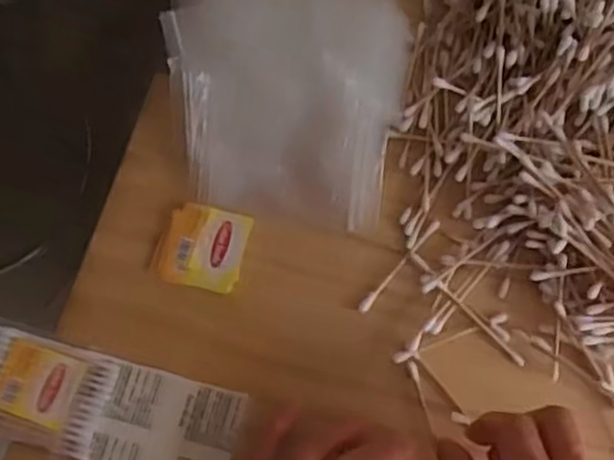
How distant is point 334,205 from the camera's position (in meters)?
0.44

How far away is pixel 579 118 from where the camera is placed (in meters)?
0.44

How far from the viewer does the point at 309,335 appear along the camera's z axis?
42.3cm

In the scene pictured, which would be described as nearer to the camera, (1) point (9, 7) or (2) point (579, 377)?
(2) point (579, 377)

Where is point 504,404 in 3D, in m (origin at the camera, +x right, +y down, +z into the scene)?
(0.112, 0.099, 0.421)

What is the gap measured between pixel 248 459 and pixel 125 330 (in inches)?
4.07

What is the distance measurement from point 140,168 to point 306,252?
0.12m

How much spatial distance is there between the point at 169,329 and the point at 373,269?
12.3 centimetres

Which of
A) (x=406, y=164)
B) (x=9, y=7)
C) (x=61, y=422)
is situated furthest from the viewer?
(x=9, y=7)

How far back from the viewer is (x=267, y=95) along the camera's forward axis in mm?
440

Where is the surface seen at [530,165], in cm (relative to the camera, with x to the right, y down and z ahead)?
(12.3, -3.5, 41.2)

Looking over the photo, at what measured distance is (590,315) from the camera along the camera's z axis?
409 millimetres

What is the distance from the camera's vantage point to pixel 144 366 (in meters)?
0.43

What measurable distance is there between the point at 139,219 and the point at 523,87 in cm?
23.8

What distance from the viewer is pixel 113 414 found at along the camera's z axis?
0.42 metres

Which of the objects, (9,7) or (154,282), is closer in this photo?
(154,282)

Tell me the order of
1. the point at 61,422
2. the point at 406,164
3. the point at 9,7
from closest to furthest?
the point at 61,422, the point at 406,164, the point at 9,7

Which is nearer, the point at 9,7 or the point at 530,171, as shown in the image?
the point at 530,171

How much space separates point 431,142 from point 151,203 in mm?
173

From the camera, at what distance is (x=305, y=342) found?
42.1 centimetres

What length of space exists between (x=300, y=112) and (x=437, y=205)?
0.10 meters

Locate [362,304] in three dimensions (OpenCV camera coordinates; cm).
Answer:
(3.2, 4.3, 43.1)

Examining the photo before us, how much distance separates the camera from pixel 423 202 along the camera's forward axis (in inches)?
17.47
